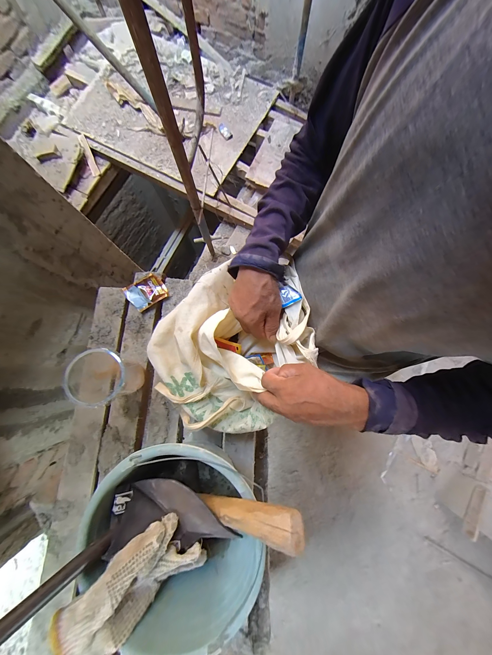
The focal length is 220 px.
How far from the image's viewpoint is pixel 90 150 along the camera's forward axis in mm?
1447

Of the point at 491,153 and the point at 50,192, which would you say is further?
the point at 50,192

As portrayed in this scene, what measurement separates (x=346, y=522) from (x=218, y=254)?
1683mm

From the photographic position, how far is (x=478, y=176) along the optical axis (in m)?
0.134

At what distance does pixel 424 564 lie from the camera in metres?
1.114

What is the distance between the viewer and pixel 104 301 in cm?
51.5

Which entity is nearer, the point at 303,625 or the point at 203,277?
the point at 203,277

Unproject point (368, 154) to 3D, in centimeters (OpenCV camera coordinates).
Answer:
(11.2, -15.8, 19.6)

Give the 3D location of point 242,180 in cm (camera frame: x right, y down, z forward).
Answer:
(-2.2, -96.8, 141.6)

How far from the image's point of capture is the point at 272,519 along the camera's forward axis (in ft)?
0.761

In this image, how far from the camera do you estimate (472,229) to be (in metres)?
0.144

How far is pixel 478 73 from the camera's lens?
124 mm

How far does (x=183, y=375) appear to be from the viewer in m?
0.421

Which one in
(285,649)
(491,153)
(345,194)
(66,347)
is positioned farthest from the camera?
(285,649)

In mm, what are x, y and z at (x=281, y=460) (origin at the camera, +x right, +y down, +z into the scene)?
(198, 744, 1205)

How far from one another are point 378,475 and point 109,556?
138.0cm

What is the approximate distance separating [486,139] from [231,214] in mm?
1326

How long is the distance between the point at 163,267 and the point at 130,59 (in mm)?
1413

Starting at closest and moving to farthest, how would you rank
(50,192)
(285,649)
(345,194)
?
(345,194) → (50,192) → (285,649)

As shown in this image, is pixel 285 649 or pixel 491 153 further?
pixel 285 649

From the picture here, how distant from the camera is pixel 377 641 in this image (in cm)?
104.1

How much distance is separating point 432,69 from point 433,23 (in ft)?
0.095

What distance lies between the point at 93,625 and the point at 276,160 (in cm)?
186.5
